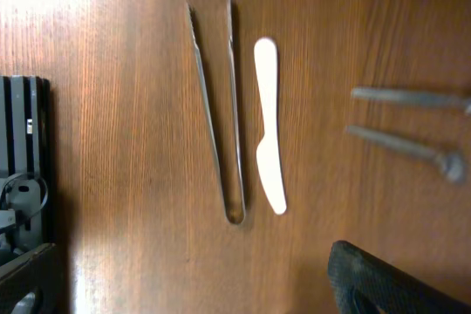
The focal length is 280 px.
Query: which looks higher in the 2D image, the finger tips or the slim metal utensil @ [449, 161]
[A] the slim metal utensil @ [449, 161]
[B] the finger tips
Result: A
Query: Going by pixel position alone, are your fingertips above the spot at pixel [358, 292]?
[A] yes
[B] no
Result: A
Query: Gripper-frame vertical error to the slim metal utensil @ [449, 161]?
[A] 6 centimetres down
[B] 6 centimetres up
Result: A
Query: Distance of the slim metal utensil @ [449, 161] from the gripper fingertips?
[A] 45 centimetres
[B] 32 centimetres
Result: B
